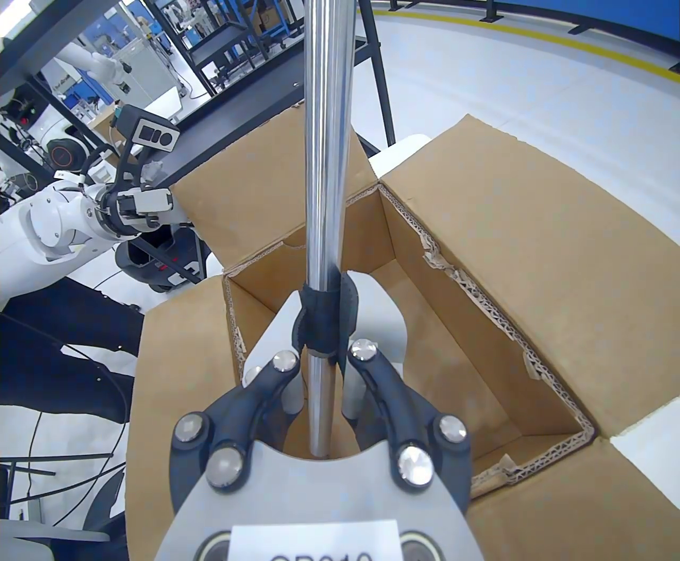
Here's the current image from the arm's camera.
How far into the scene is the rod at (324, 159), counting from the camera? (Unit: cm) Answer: 9.3 centimeters
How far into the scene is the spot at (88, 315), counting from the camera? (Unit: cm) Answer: 65.0 centimeters
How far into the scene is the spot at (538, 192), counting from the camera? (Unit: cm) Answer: 21.4 centimeters
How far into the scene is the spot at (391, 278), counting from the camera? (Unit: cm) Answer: 41.4 centimeters
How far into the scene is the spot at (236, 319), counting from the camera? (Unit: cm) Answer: 29.3 centimeters
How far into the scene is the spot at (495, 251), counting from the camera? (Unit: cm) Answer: 21.3 centimeters
